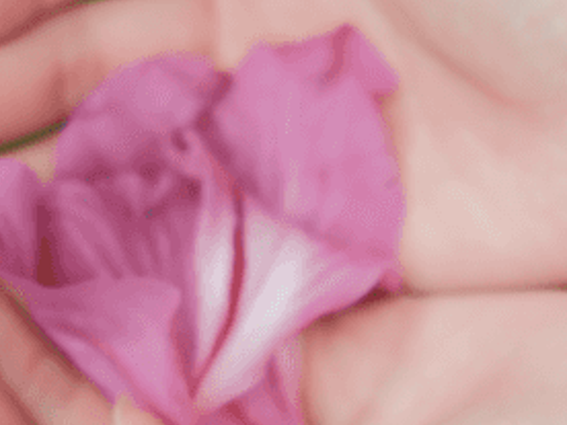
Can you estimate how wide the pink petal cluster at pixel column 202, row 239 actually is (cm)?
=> 6.6 cm
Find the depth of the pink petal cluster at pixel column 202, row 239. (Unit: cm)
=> Depth: 28.0 cm.
